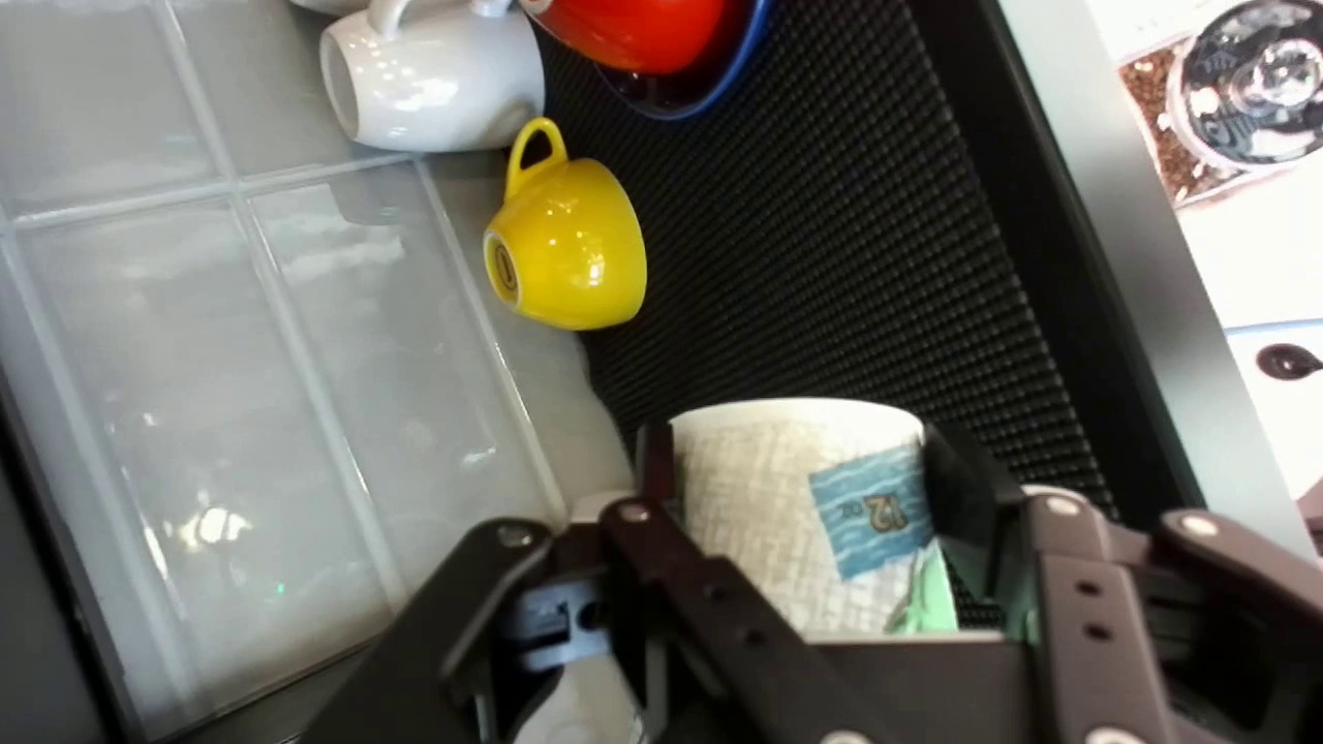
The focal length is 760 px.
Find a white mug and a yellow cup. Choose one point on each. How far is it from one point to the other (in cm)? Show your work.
White mug: at (434, 75), depth ≈ 40.2 cm
Yellow cup: at (562, 241), depth ≈ 38.3 cm
Difference across the image ≈ 11.5 cm
Depth difference = 40.2 − 38.3 = 1.9 cm
Distance = √(difference across the image² + depth difference²) = √(11.5² + 1.9²) = 11.7 cm
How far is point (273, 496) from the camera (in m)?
0.40
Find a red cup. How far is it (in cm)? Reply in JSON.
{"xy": [645, 37], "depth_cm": 26.7}
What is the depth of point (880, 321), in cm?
27.6
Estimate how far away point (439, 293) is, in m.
0.46
